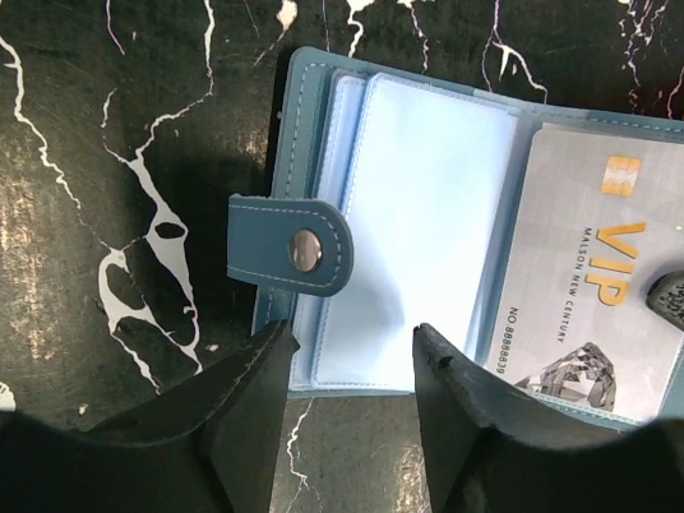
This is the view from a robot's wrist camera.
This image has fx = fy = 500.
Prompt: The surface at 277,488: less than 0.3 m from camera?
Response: Yes.

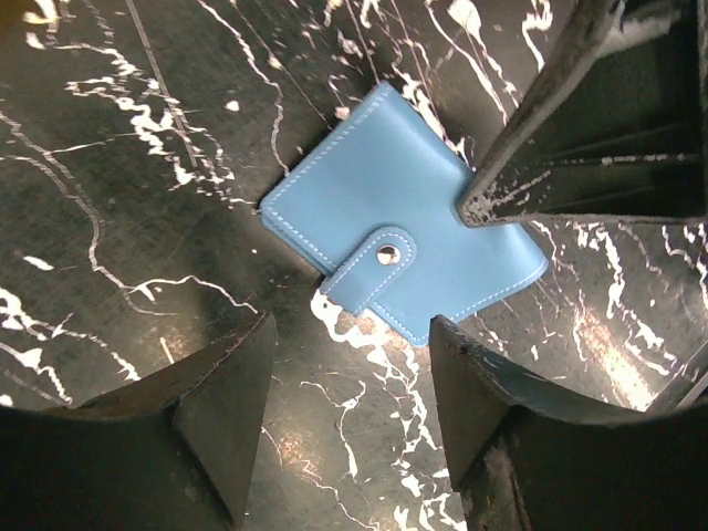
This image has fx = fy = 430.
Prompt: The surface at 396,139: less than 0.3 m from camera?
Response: Yes.

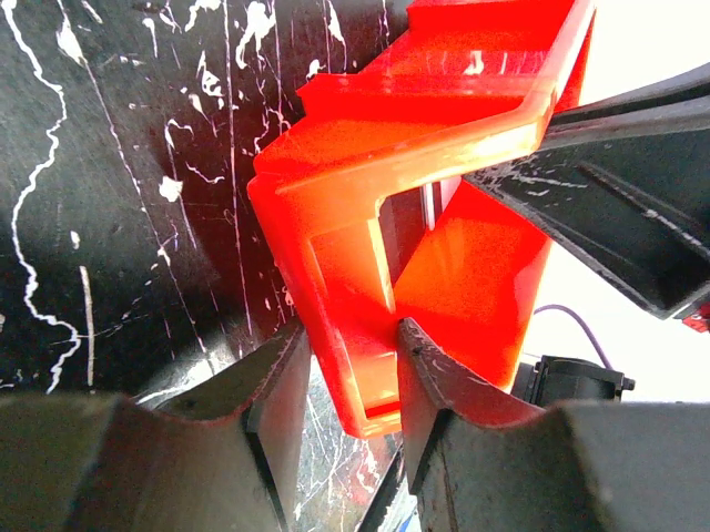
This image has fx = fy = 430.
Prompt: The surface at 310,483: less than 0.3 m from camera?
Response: Yes.

